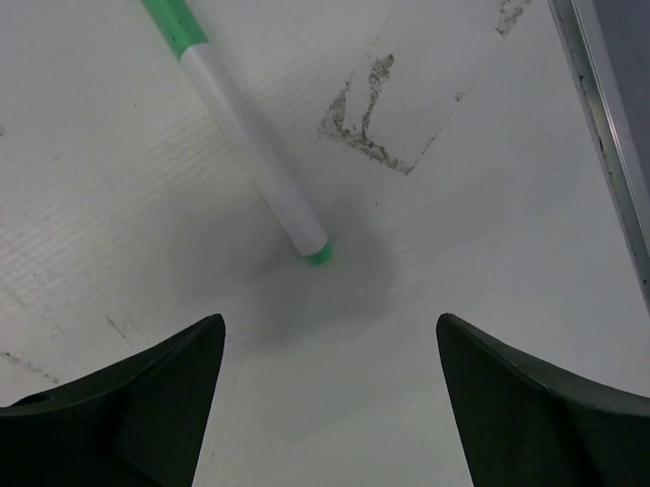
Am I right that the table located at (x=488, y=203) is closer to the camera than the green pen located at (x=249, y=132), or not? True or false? false
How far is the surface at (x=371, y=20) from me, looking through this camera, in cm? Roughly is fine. That's 15 centimetres.
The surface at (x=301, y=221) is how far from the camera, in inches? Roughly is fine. 6 inches, roughly.
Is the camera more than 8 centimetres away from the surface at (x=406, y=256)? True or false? true
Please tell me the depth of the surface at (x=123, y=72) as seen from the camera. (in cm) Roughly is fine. The surface at (x=123, y=72) sits about 14 centimetres away.
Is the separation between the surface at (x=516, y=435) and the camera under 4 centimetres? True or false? false
